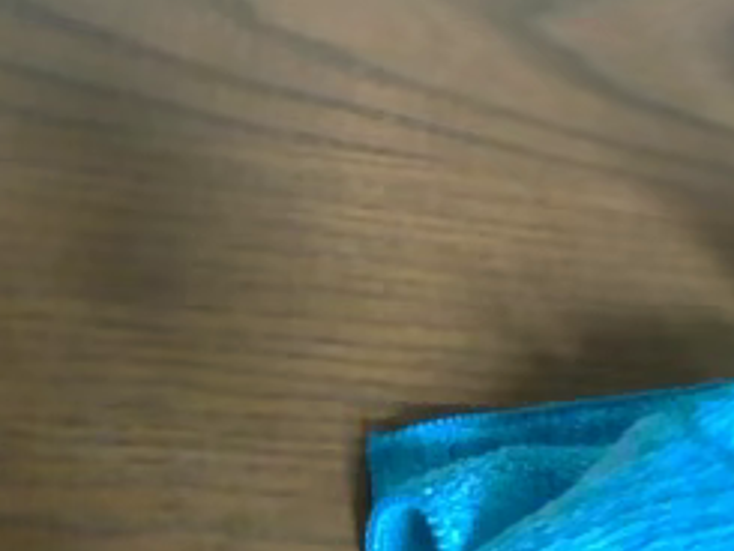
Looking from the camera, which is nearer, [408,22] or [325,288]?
[325,288]

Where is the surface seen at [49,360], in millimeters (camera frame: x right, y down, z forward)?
(-80, 21, 238)

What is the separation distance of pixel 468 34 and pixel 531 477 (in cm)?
15.5

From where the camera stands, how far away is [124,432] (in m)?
0.238

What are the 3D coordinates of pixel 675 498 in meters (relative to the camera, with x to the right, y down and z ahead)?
(0.062, 0.045, 0.197)

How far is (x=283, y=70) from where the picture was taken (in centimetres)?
29.8

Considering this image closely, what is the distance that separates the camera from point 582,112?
13.33 inches

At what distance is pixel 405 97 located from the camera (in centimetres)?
31.2

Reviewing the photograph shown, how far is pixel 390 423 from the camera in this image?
26.8 cm

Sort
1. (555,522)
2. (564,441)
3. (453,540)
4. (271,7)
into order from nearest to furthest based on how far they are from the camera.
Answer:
1. (555,522)
2. (453,540)
3. (564,441)
4. (271,7)

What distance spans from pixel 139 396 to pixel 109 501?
1.10 inches

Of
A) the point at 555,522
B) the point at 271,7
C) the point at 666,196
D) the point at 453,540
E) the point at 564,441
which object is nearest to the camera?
the point at 555,522

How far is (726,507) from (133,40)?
19.9 cm

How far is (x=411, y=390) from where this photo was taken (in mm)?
274

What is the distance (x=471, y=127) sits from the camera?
1.044 feet

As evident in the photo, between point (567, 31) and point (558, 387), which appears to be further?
point (567, 31)

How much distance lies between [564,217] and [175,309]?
0.133 m

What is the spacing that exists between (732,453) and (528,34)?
18.2 cm

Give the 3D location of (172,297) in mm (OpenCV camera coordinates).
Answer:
(-52, 6, 257)

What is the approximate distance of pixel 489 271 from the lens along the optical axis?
0.300 meters

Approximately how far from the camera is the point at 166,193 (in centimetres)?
26.8

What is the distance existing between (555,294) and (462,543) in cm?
10.0

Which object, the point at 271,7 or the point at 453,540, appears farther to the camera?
the point at 271,7
